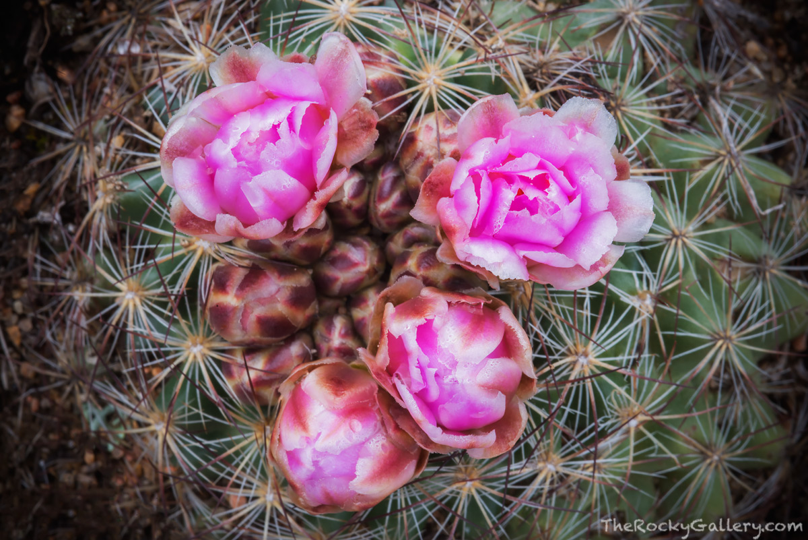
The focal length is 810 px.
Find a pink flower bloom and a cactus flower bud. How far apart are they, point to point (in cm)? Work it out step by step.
Pink flower bloom: at (534, 195), depth ≈ 8.4 cm
Cactus flower bud: at (452, 367), depth ≈ 8.5 cm
Gap in the image plane ≈ 2.0 cm
Depth gap = 8.5 - 8.4 = 0.1 cm
Total distance = √(gap in the image plane² + depth gap²) = √(2.0² + 0.1²) = 2.0 cm
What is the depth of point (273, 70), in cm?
8.7
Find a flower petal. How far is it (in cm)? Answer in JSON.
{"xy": [576, 272], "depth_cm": 8.6}
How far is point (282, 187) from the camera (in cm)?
8.6
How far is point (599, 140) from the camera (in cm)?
8.4
